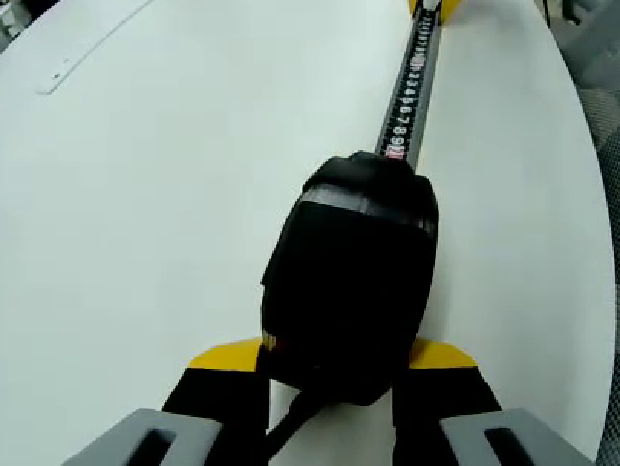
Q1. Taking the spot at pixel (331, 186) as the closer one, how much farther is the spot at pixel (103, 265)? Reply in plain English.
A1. By about 9.8 cm.

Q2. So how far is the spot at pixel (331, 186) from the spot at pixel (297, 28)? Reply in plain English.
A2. Looks like 27.0 cm.

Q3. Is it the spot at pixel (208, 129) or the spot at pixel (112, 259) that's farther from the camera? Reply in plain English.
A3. Looks like the spot at pixel (208, 129).

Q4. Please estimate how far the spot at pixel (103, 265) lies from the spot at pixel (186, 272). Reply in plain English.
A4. About 6.4 cm.

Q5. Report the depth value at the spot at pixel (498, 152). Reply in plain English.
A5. Maybe 18.8 cm.

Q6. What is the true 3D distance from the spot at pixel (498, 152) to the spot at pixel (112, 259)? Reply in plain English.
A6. It's about 26.3 cm.

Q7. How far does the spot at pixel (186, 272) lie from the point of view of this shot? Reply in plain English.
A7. Looks like 17.3 cm.

